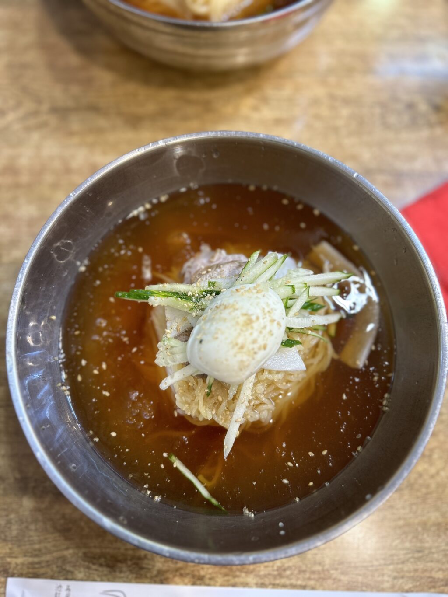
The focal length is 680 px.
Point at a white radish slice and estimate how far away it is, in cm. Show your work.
Position in the image: (362, 318)
Opposite edges: (326, 242), (363, 364)
Apparent size = √((363 − 326)² + (364 − 242)²) = 127 px
Physical size ≈ 6.4 cm
Depth = focal length × physical size ÷ apparent size = 680 × 6.4 ÷ 127 = 34.3 cm
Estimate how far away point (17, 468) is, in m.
0.34
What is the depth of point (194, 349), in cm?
28.4
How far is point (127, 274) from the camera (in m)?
0.35
